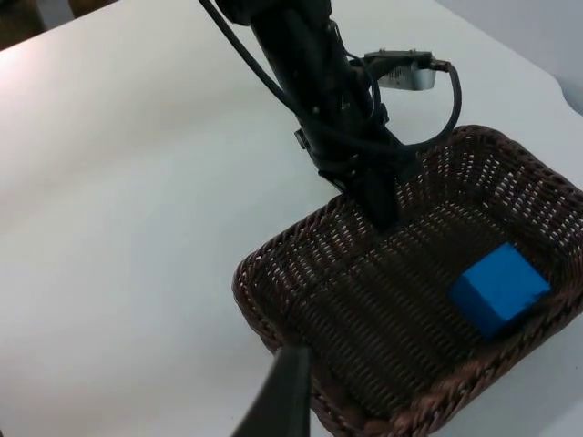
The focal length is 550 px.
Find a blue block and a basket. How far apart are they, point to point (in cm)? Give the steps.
Blue block: pixel (500, 289), depth: about 44.6 cm
Basket: pixel (274, 319), depth: about 44.5 cm
Difference across the image: about 18.2 cm
Depth difference = 44.6 - 44.5 = 0.1 cm
Total distance = sqrt(difference across the image^2 + depth difference^2) = sqrt(18.2^2 + 0.1^2) = 18.2 cm
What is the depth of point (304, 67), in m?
0.374
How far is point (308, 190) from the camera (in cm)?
58.7
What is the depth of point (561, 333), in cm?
49.3
